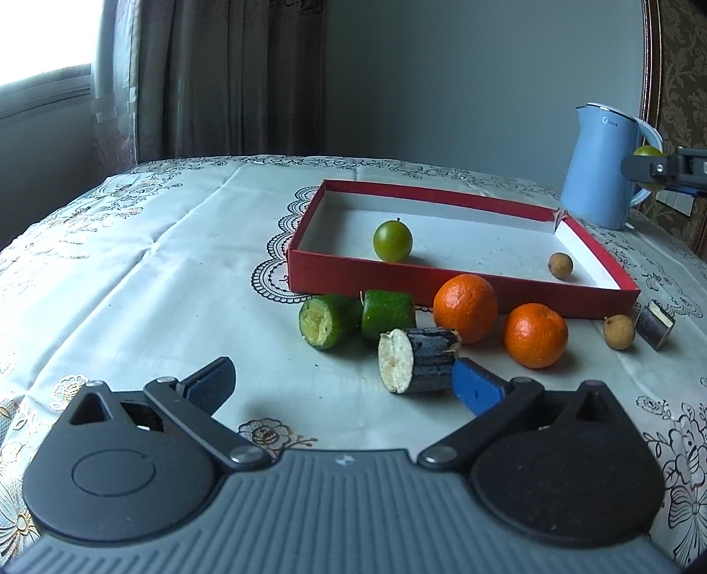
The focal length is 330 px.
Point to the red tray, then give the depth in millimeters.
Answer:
[353, 275], 220 millimeters

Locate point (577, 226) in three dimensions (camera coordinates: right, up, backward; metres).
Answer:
(0.288, 0.067, -0.329)

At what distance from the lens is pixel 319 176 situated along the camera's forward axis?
0.502 m

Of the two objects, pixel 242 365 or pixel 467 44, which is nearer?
pixel 242 365

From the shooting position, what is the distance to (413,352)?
0.490 ft

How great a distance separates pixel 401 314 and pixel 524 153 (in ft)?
3.868

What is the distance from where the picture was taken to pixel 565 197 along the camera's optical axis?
52.9 cm

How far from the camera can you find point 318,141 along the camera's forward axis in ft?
4.308

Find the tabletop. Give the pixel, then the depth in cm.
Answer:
(155, 265), 25.6 cm

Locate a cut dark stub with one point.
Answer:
(418, 360)

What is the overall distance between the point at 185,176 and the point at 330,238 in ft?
1.112

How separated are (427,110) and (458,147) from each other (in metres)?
0.182

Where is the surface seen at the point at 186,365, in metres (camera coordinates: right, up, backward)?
(-0.089, -0.049, -0.168)

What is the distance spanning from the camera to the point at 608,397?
0.228ft

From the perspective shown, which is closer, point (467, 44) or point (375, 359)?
point (375, 359)

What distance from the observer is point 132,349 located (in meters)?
0.172

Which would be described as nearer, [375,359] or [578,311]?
[375,359]

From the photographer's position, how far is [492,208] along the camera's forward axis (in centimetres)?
37.3

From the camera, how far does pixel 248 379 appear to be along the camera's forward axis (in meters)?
0.166

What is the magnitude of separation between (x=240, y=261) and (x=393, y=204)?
195mm
